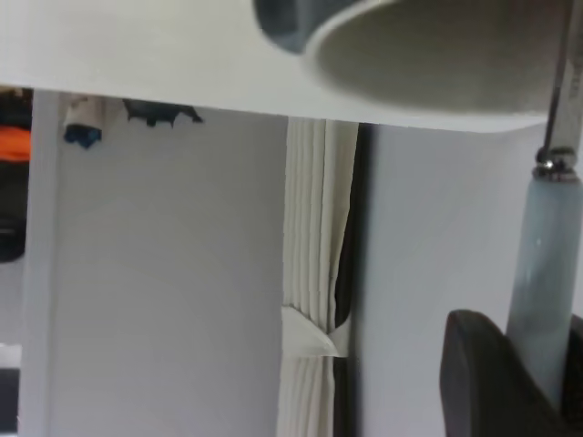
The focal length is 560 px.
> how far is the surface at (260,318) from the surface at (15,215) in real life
Approximately 189.7 centimetres.
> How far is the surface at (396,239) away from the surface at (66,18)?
Approximately 79.7 centimetres.
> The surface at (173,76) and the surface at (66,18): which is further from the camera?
The surface at (173,76).
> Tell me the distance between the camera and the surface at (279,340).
Approximately 165.5 centimetres.
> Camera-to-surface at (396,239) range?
Approximately 107.6 centimetres.
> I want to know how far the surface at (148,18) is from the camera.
Approximately 36.6 centimetres.
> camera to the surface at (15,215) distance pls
Approximately 292.3 centimetres.
